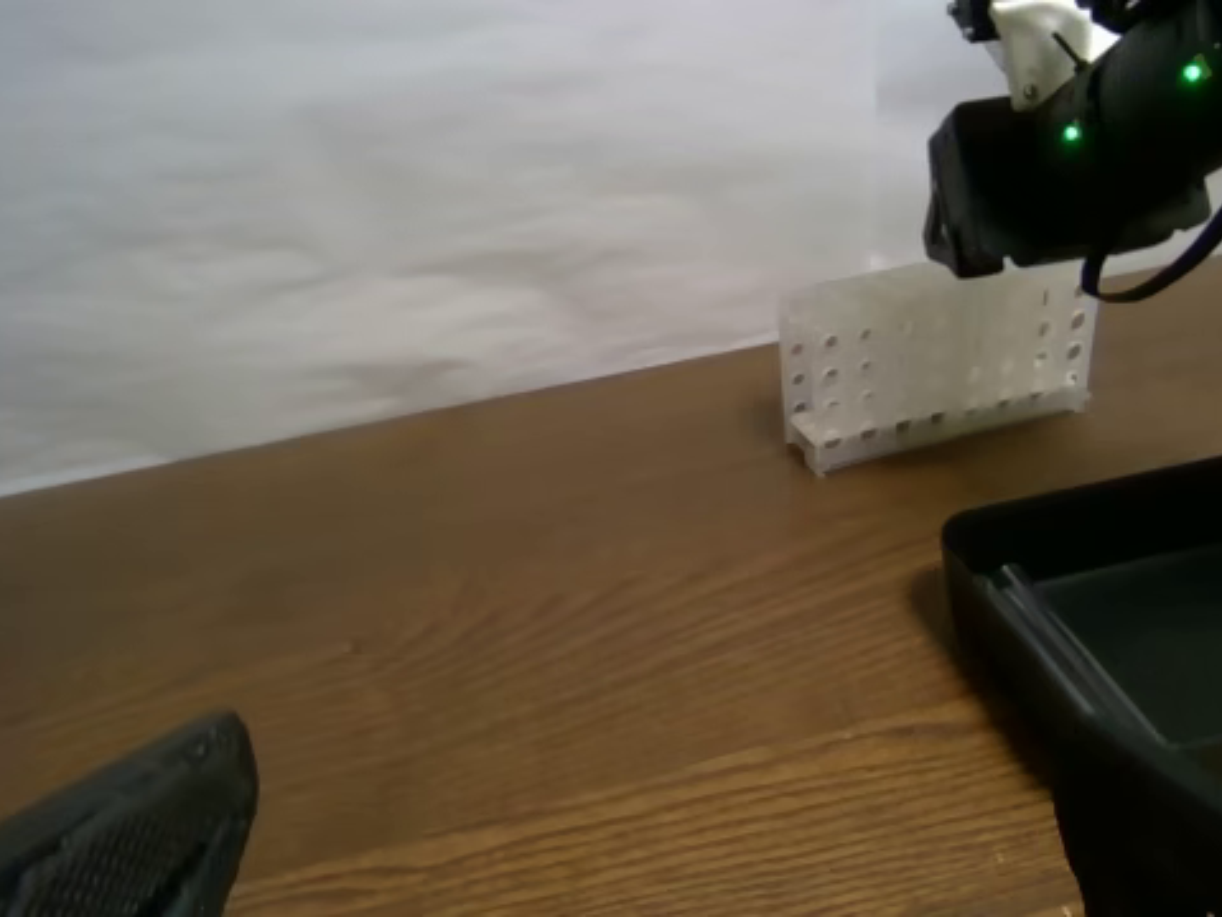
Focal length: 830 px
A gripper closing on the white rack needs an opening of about 10.2 cm.
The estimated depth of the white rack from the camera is 46.0 cm.
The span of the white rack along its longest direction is 18.4 cm.
